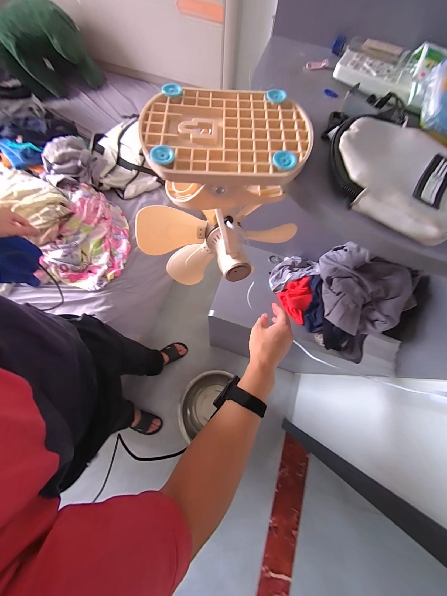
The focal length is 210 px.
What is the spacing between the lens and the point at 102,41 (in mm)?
1227

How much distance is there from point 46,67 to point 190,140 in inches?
68.27

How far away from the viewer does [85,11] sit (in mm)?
1120

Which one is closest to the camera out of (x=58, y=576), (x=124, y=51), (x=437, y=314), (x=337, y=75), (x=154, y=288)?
(x=58, y=576)

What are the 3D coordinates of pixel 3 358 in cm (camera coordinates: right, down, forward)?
(-23.7, 6.6, 22.5)

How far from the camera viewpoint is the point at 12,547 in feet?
0.49

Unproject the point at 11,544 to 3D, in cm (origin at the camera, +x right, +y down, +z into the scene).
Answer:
(-14.9, 17.4, 15.0)

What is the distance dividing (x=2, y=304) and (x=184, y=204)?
0.26 m

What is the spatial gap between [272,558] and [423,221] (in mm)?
1454

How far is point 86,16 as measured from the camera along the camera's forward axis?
44.99 inches

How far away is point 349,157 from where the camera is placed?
161 mm

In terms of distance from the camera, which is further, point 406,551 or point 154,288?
point 406,551

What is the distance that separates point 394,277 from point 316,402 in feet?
2.08

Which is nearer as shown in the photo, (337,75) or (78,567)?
(78,567)

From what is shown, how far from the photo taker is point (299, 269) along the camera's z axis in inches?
25.27

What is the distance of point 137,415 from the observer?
107.8cm

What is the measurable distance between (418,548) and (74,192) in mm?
2502

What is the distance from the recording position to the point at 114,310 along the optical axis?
2.729 ft

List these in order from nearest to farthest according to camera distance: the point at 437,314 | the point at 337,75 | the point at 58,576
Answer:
the point at 58,576
the point at 337,75
the point at 437,314

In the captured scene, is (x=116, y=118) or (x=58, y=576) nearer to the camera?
(x=58, y=576)

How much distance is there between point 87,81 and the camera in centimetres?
114.4

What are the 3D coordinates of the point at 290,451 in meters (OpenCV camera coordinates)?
(0.354, 0.809, 1.107)

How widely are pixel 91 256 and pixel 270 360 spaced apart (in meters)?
0.82
